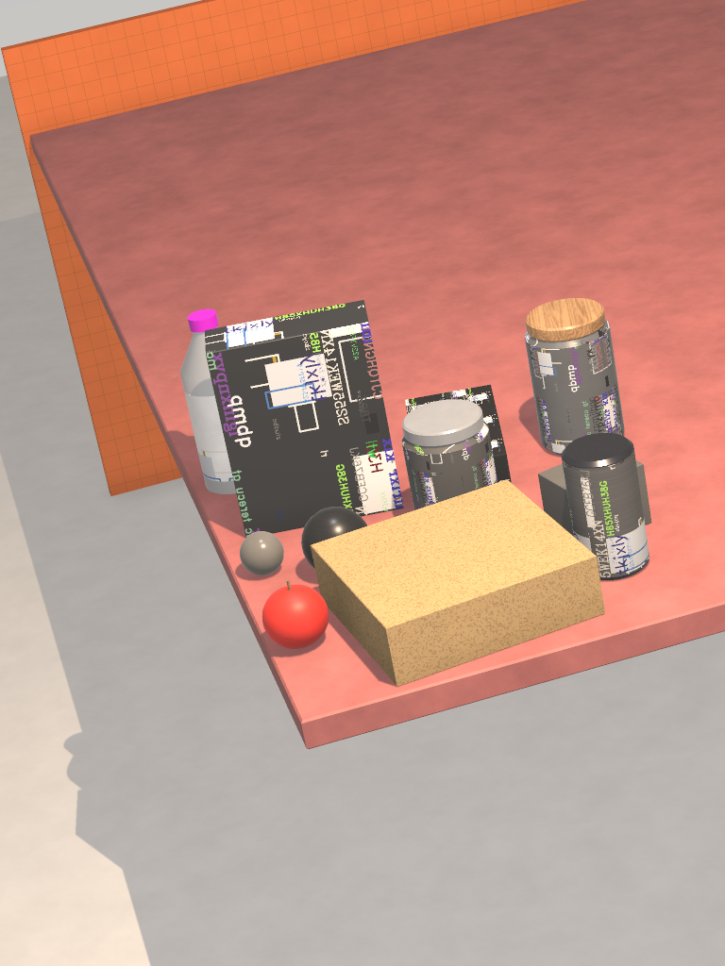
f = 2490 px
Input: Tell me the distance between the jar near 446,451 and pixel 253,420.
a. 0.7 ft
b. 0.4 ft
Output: a
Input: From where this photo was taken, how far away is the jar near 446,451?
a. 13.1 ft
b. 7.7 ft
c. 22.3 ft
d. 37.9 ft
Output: b
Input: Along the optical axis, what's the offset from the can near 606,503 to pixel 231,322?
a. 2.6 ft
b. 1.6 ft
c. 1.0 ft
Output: a
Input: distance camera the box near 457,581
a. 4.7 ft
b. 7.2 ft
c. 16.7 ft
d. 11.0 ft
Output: b
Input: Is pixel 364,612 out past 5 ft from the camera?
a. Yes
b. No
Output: a
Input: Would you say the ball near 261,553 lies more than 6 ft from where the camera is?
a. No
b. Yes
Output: b
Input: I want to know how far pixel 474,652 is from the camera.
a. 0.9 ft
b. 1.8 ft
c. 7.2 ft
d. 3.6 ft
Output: c
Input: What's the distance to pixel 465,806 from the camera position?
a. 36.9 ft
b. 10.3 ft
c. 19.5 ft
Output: b
